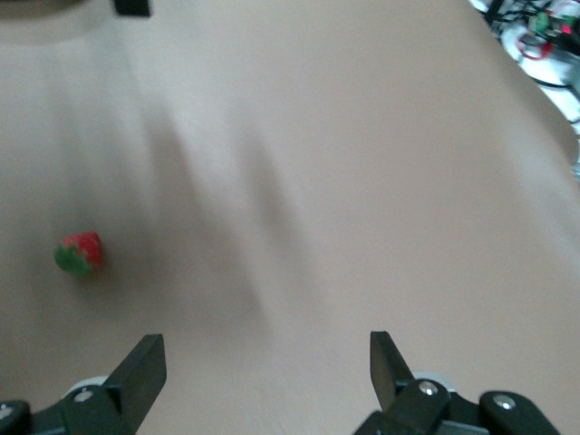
depth from camera for the surface at x=556, y=115
[1] 17 inches
[2] 38 inches
Answer: 1
Distance of the surface at x=68, y=100 from the lens?
[1] 13 inches
[2] 7 inches
[3] 23 inches
[4] 4 inches
Answer: 1
Looking from the camera, how much further away is the surface at x=426, y=277 than the surface at x=184, y=303?
[1] 2 inches
[2] 1 inch
Answer: 1
Depth to the surface at x=177, y=151, please.
[1] 13 inches
[2] 6 inches
[3] 3 inches
[4] 28 inches
Answer: 1
What's the range from the camera to the surface at x=549, y=228?
[1] 24 inches
[2] 15 inches
Answer: 2
The surface at x=62, y=194 from the surface at x=426, y=277, distance?
[1] 13 inches
[2] 7 inches
Answer: 1
